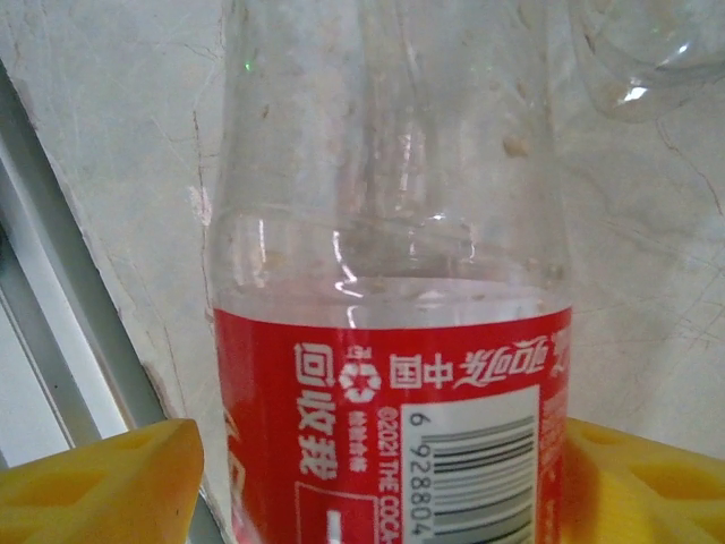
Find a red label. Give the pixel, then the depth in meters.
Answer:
(385, 391), 0.058 meters

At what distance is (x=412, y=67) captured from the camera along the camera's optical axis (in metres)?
0.11

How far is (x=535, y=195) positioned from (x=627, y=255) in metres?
0.03

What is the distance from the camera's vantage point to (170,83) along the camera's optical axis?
11.3 cm

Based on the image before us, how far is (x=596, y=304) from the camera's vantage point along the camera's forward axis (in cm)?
11.0

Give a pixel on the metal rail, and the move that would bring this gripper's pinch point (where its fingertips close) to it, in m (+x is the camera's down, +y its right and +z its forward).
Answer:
[57,330], offset (-0.019, -0.084, 0.029)

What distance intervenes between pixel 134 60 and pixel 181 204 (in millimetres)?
38

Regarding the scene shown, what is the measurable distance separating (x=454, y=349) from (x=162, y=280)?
0.289 ft

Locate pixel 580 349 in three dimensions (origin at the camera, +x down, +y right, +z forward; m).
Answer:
(0.019, 0.056, 0.111)

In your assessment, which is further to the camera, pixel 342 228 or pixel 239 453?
pixel 342 228

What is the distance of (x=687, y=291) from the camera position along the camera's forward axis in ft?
0.35

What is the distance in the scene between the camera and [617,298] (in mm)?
109

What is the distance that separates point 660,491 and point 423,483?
42 millimetres

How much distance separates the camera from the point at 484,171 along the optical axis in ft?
0.36

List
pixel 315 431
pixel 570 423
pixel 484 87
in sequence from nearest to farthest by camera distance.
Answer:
1. pixel 315 431
2. pixel 570 423
3. pixel 484 87

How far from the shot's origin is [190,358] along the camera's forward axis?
4.70 inches

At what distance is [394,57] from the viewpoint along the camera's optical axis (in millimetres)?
108

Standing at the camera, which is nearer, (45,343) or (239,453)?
(239,453)

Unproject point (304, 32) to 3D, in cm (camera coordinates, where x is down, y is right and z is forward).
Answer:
(-5.9, -1.3, 10.9)
